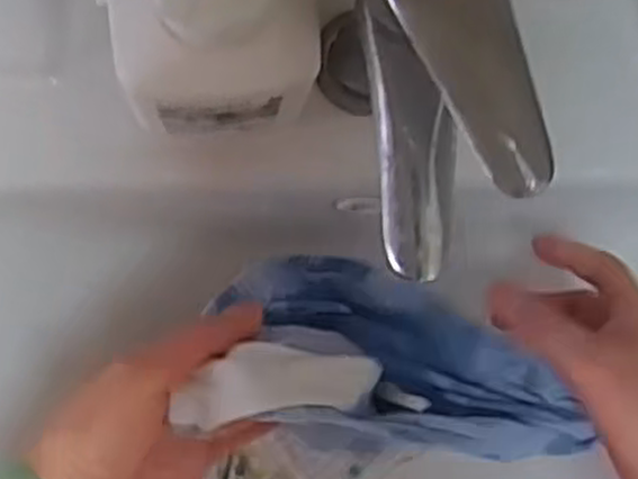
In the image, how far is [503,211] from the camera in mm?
501

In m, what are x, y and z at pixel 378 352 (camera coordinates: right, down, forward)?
(0.030, 0.058, 0.437)

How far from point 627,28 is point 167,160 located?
0.848 feet

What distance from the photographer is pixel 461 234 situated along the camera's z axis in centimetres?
50.3

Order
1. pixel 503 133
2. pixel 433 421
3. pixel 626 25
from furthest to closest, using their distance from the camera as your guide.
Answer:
pixel 626 25 > pixel 433 421 > pixel 503 133

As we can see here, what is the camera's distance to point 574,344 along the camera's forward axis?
1.252 feet

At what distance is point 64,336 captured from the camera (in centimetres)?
48.8

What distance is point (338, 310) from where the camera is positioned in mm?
439

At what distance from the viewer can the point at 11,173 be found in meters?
0.491

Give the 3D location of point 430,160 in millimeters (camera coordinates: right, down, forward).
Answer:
(43, -30, 337)

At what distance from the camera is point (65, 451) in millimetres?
331

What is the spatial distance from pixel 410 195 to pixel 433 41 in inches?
2.63

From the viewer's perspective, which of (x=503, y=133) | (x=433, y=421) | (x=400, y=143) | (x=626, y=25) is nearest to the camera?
(x=503, y=133)

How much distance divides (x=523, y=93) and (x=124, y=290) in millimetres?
285

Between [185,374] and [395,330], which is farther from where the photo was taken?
[395,330]

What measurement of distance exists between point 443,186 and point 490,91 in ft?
0.187

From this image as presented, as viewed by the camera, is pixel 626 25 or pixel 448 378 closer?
pixel 448 378

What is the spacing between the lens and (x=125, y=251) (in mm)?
495

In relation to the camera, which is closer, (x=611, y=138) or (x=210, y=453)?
(x=210, y=453)

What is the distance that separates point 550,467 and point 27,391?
30.9 cm

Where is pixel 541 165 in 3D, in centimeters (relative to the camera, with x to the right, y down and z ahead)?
(7.3, -2.4, 28.5)

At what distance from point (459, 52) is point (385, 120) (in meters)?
0.052

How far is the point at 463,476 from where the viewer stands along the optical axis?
51.8 centimetres
